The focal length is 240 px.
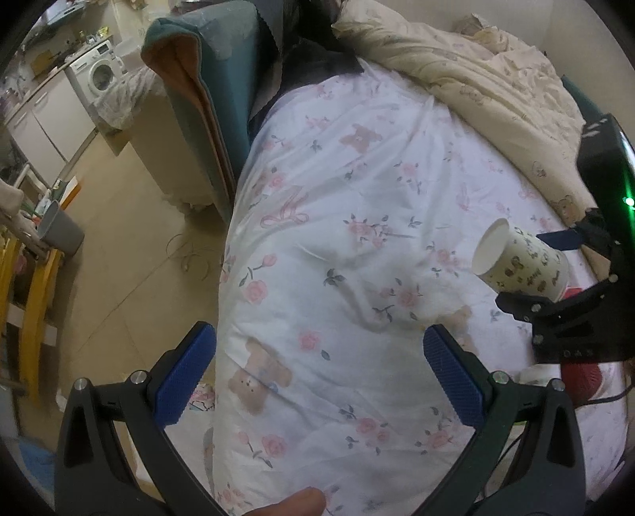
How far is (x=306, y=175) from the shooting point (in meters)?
0.270

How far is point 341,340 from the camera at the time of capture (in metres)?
0.208

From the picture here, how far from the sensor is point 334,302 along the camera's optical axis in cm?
21.9

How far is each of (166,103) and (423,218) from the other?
1.650ft

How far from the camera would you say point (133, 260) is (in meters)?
0.752

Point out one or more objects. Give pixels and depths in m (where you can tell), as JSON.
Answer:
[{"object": "floor", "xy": [118, 254], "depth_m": 0.761}, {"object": "cup", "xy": [520, 261], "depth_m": 0.136}, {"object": "grey bin", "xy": [59, 232]}]

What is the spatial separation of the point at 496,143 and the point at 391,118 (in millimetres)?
225

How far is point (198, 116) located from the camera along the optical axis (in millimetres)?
212

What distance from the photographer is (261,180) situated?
0.268 m

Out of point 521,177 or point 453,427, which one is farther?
point 521,177

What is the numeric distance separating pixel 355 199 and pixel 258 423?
243mm

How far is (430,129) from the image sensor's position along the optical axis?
34.8 centimetres

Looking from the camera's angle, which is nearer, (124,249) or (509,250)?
(509,250)

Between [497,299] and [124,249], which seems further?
[124,249]

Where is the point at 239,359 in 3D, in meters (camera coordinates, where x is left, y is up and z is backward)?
(0.068, -0.090, -0.189)

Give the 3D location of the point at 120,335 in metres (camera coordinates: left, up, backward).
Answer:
(0.703, -0.286, -0.619)

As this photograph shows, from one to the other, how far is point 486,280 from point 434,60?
53.8cm

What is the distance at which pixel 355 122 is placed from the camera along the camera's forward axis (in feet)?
1.096
